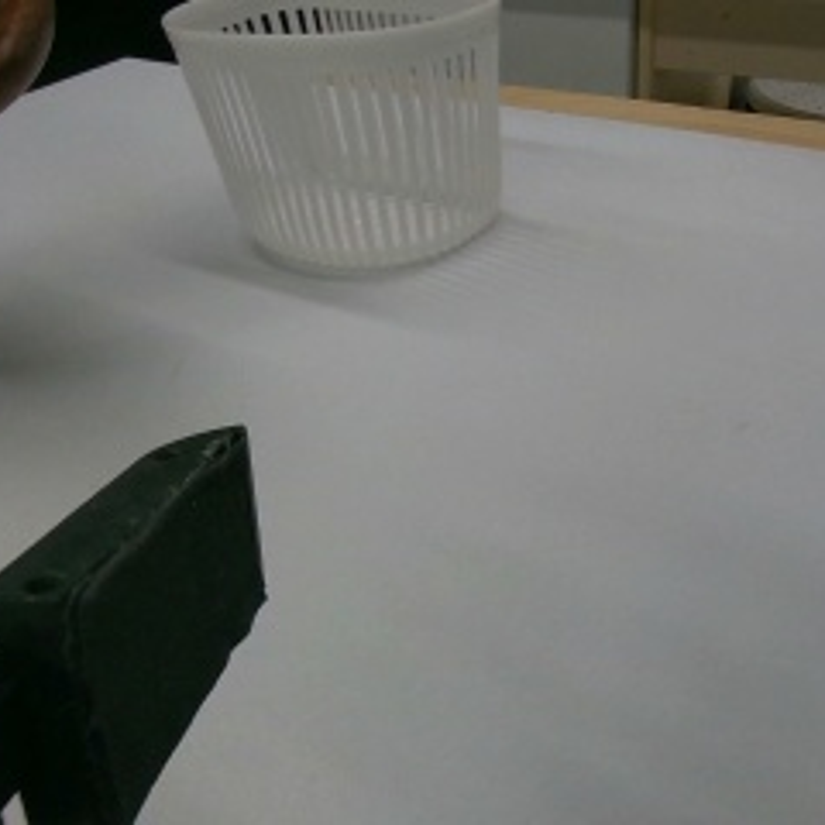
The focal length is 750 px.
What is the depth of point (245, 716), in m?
0.168
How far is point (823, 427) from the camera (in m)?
0.225
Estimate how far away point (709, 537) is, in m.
0.197
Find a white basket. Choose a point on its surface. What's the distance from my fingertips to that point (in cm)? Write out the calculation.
Where the fingertips would meet: pixel (570, 455), depth ≈ 11.2 cm
White basket: pixel (342, 128), depth ≈ 27.5 cm
Ahead = object depth − fingertip depth = 27.5 − 11.2 = 16.3 cm
Right of the fingertips ≈ -7.1 cm
Down from the fingertips ≈ -11.1 cm
Straight-line distance = √(ahead² + right² + down²) = √(16.3² + (-7.1)² + (-11.1)²) = 21.0 cm
